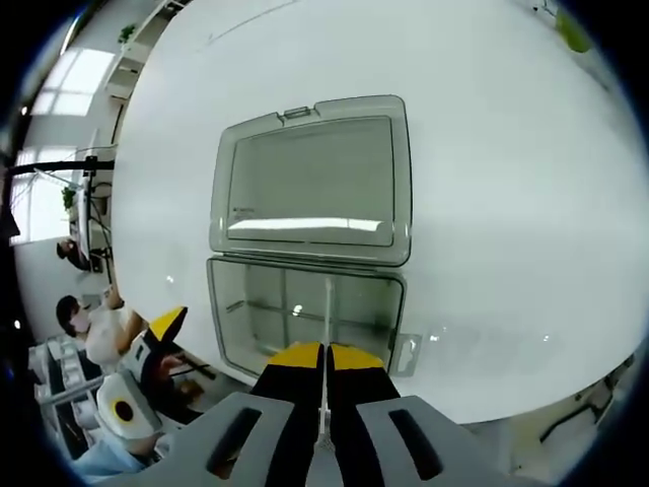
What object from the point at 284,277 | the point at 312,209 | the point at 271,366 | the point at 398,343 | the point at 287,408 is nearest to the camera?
the point at 287,408

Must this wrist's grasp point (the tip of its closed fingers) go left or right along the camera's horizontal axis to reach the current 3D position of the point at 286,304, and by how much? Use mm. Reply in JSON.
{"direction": "left", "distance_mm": 41}

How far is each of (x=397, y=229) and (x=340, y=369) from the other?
0.283ft

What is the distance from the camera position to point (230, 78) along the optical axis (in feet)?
0.639

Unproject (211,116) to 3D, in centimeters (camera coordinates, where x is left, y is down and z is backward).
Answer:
(14.8, -17.1, -21.0)

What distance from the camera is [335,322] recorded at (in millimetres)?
183

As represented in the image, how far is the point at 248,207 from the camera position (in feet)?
0.553

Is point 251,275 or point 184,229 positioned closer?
point 251,275

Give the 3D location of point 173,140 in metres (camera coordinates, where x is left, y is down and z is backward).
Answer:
(0.239, -0.170, -0.244)

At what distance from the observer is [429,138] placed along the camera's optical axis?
13.8 centimetres

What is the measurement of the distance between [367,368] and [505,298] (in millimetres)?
140

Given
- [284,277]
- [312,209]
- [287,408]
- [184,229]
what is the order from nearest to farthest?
[287,408] < [312,209] < [284,277] < [184,229]

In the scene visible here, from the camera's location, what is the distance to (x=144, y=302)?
34.4cm

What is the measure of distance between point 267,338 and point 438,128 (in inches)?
10.19

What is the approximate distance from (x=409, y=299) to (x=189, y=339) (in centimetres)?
33.8

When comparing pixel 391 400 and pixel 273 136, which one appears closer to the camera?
pixel 391 400

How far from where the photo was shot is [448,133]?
13.1cm

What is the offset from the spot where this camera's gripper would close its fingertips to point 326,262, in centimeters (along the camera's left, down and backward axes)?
(0.4, -5.3, -1.1)

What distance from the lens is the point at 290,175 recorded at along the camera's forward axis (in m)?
0.155

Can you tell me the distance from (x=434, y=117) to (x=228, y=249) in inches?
8.01

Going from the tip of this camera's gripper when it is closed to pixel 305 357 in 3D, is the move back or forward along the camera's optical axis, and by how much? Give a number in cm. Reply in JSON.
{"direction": "back", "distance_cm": 3.4}

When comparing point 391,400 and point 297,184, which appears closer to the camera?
point 391,400

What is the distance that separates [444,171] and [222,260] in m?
0.189

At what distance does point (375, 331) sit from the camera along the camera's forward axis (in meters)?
0.171

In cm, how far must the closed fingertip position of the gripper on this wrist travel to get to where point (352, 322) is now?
5.5

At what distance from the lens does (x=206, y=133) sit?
0.215 meters

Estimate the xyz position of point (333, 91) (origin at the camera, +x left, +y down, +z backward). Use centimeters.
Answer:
(-0.7, -14.2, -15.7)
